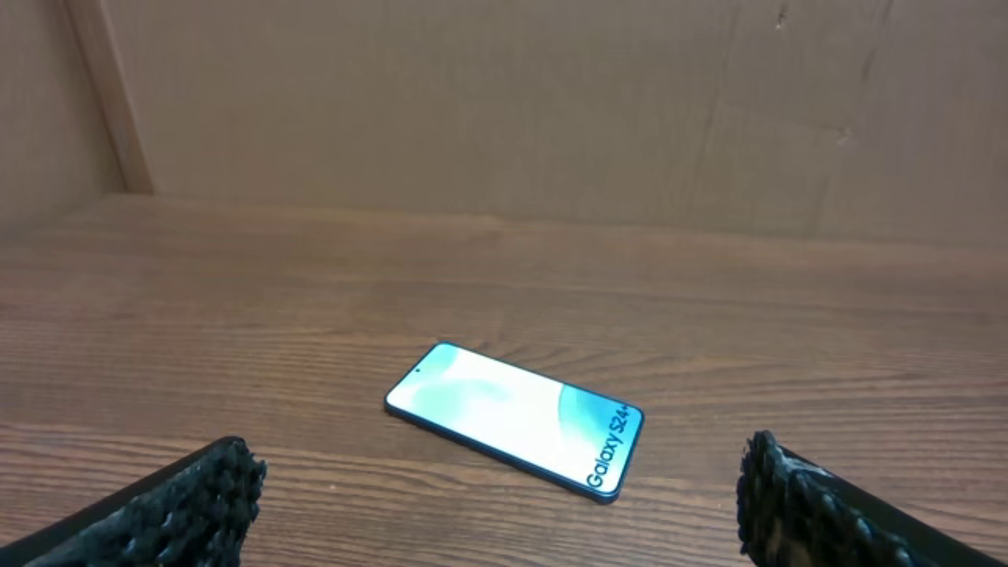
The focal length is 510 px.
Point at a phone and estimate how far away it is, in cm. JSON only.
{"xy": [547, 426], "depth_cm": 31.7}
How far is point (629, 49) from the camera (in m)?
0.52
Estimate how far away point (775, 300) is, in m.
0.47
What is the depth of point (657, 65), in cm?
52.3
